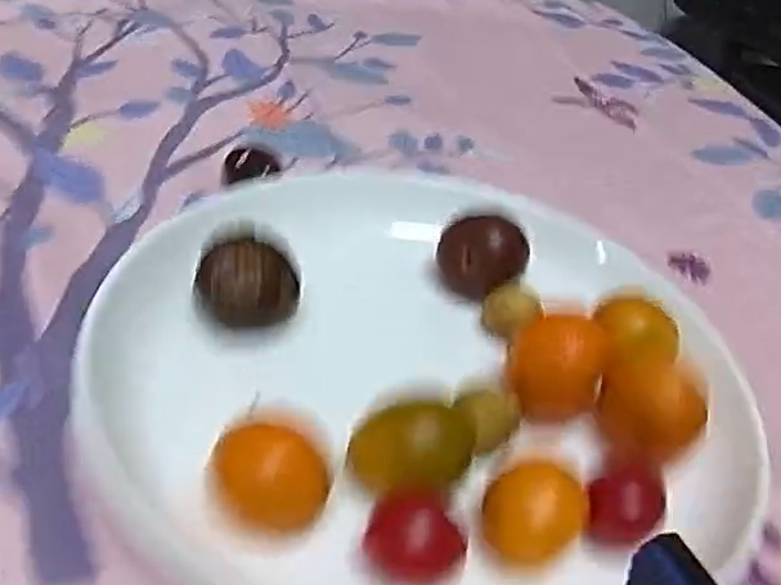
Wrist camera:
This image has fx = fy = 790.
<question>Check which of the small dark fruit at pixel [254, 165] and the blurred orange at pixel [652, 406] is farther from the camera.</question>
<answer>the small dark fruit</answer>
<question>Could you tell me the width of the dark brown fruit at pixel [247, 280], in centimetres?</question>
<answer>around 4.1 cm</answer>
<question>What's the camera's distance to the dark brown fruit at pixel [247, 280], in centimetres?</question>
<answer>around 30.8 cm</answer>
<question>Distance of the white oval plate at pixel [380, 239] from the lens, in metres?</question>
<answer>around 0.362 m</answer>
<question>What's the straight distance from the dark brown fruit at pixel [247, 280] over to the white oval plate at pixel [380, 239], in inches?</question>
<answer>around 3.2 in</answer>
